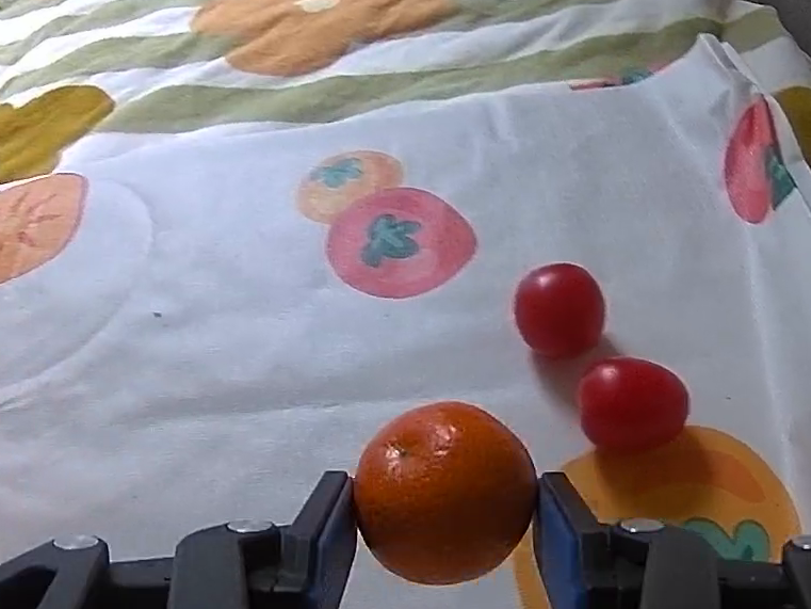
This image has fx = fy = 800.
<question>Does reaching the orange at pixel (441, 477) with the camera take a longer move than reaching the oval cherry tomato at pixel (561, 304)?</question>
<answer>no</answer>
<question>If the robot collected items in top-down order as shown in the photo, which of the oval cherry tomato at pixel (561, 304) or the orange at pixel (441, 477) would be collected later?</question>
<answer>the orange</answer>
